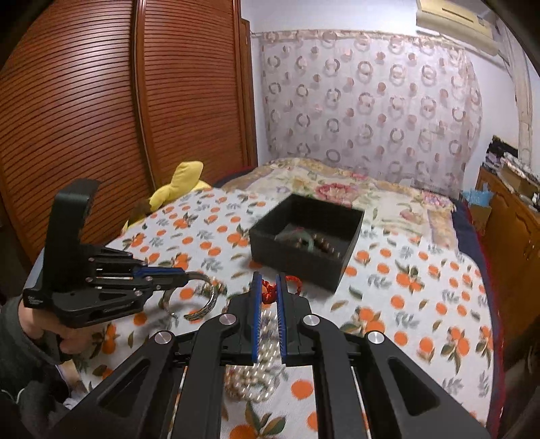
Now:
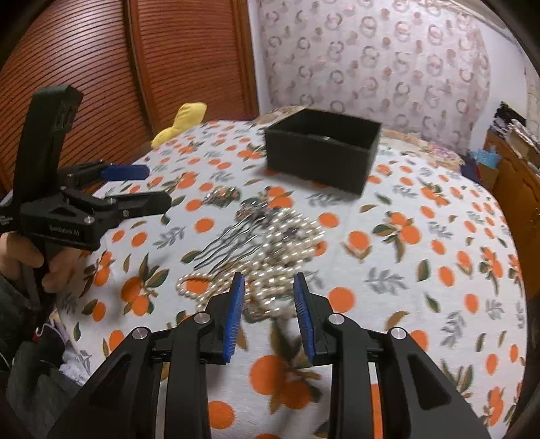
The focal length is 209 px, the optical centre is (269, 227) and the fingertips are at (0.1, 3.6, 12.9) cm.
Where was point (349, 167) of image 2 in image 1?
[325, 271]
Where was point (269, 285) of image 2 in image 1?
[245, 377]
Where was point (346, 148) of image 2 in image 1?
[322, 257]
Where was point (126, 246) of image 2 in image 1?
[129, 323]
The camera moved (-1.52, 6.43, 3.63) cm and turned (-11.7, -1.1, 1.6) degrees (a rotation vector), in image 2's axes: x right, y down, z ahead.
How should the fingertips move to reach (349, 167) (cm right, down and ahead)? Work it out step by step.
In image 1: (325, 271)
Lens distortion: too large to triangulate
Depth ≈ 20.1 cm
Right of the camera ≈ 8.5 cm
Down from the camera ≈ -6.4 cm
From the fingertips = (right, down, depth) - fingertips = (8.5, -6.4, 20.1) - (0.1, 3.6, 12.9) = (8.4, -10.0, 7.2) cm
Would the fingertips close on that exact spot? no
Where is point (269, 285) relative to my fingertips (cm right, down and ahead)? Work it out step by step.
In image 1: (245, 377)
Lens distortion: too large to triangulate
Depth ≈ 14.9 cm
Right of the camera = (x - centre x) * depth / focal length = (269 - 269) * 14.9 / 209 = 0.0 cm
Down from the camera = (y - centre y) * depth / focal length = (285 - 227) * 14.9 / 209 = 4.1 cm
From the fingertips = (right, down, depth) - fingertips = (0.0, 4.1, 14.9) - (0.1, 3.6, 12.9) = (-0.1, 0.5, 2.0) cm
Would the fingertips close on that exact spot? no
